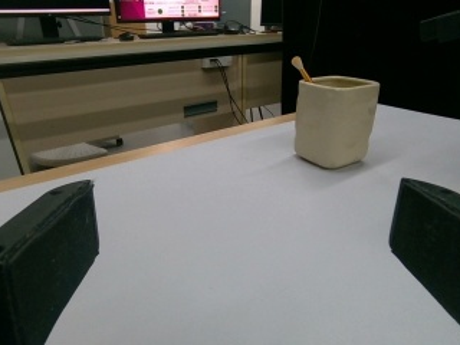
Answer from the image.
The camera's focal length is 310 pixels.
To grasp the cup @ column 338, row 98, the gripper must open about 9.5 centimeters.
